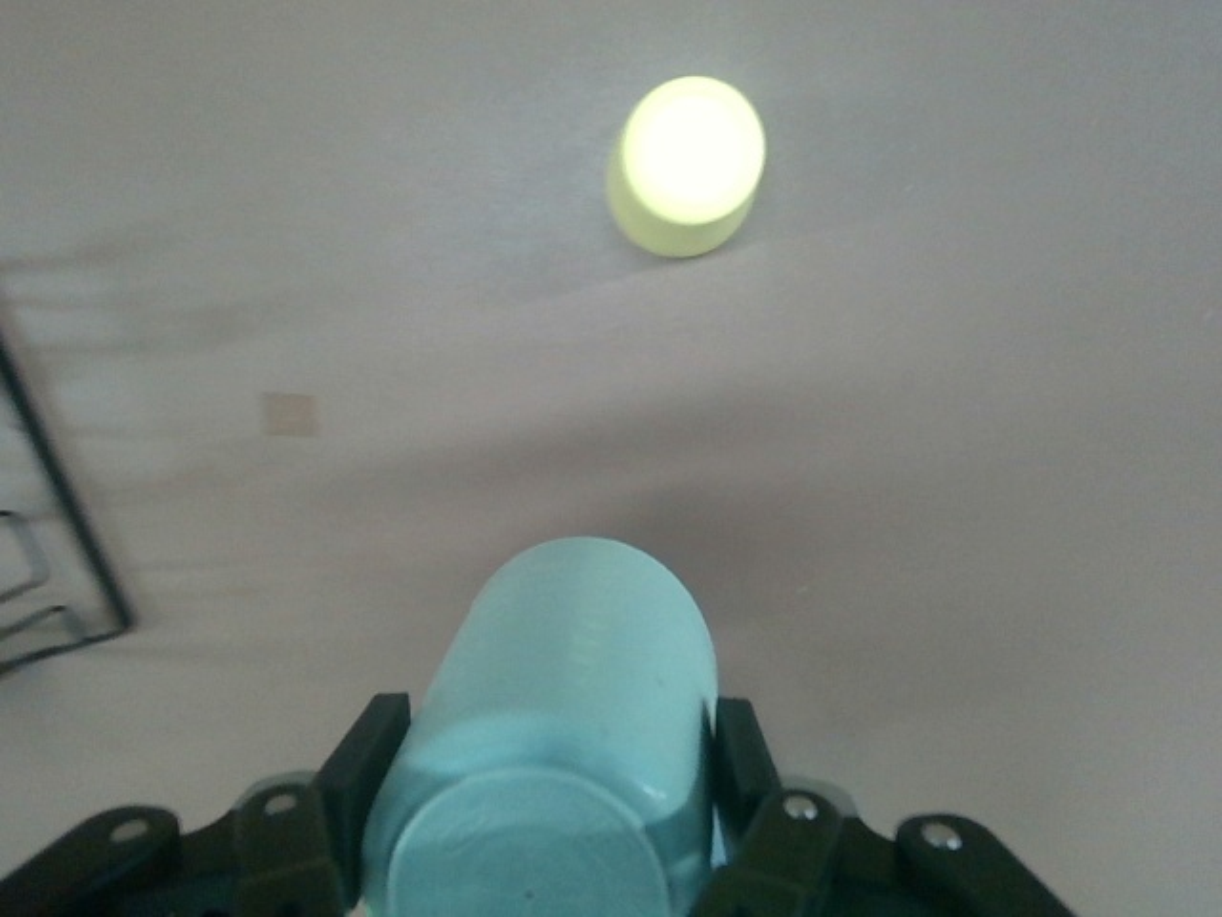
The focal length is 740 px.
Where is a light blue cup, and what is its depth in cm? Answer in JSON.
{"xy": [545, 793], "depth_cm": 11.1}
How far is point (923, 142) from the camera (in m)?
0.367
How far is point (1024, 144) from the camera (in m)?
0.366
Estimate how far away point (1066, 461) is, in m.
0.403
